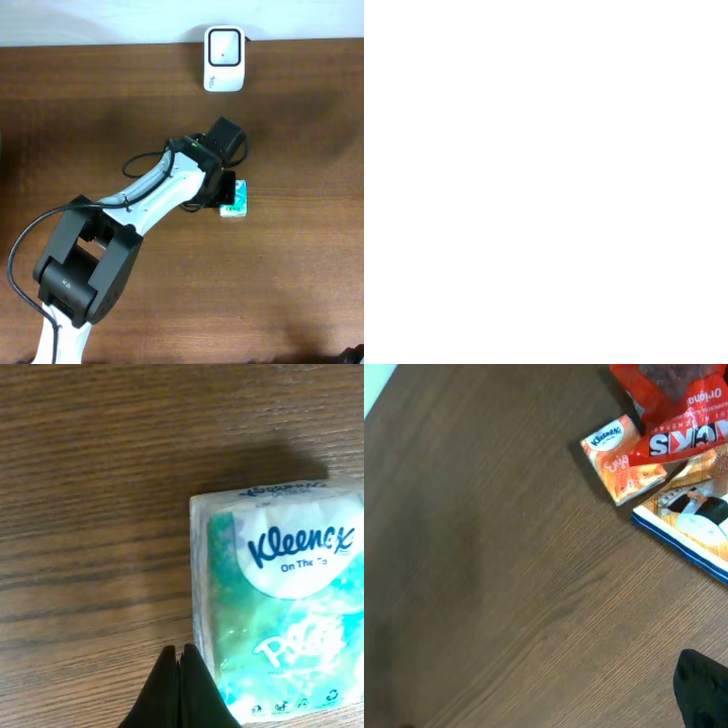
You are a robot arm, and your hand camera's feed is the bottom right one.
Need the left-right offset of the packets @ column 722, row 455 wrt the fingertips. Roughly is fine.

right 18 cm

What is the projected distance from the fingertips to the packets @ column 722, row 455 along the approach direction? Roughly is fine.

22 cm

